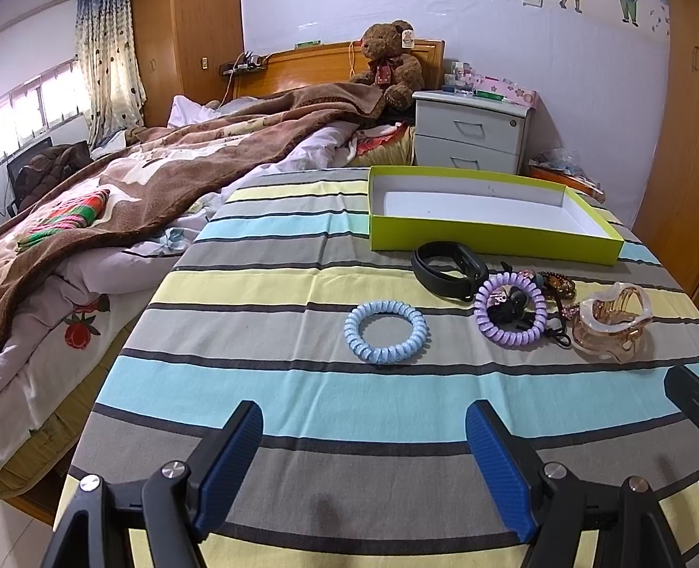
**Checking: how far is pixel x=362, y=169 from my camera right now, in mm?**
467 mm

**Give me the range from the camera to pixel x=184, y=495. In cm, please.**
6.1 cm

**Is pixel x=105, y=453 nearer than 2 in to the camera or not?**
no

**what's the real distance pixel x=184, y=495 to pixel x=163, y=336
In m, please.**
0.182 m

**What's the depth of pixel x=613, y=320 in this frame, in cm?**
17.1 cm

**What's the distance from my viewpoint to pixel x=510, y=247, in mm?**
272 mm

